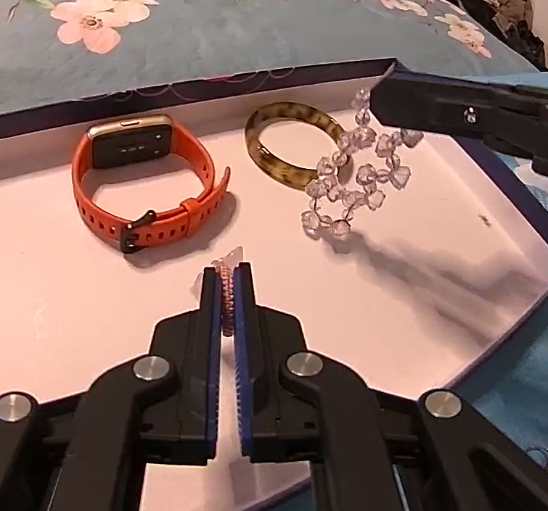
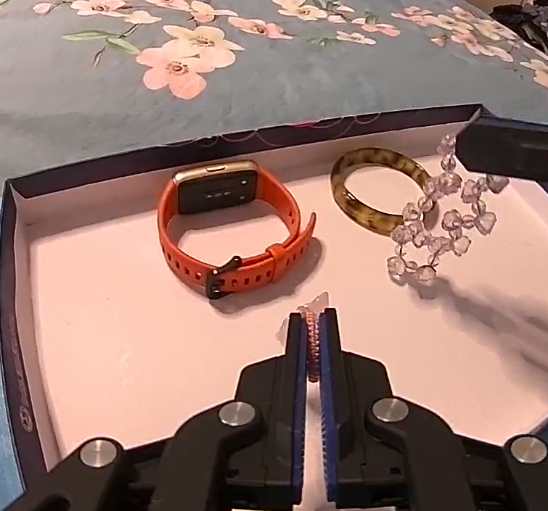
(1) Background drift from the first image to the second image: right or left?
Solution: right
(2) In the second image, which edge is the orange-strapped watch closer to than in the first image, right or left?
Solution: right
